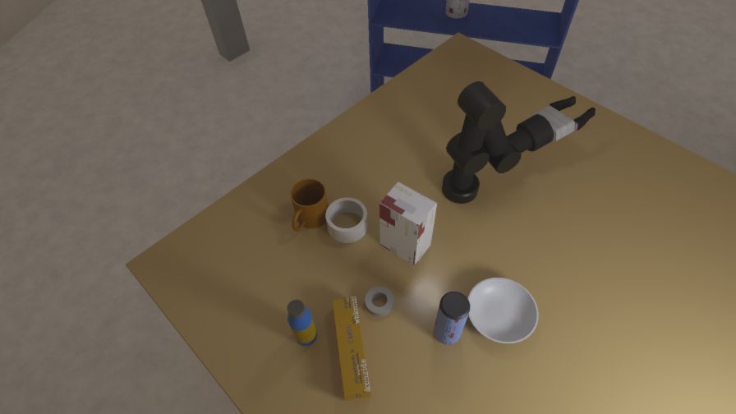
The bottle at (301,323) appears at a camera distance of 0.83 metres.
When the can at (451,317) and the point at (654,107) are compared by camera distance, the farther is the point at (654,107).
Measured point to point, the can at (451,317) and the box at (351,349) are 0.20 metres apart.
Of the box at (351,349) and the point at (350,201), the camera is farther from the point at (350,201).
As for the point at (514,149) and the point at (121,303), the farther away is the point at (121,303).
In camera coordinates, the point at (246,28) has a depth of 2.65 metres.
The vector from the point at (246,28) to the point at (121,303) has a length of 1.68 metres.
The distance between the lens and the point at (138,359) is 1.56 metres.
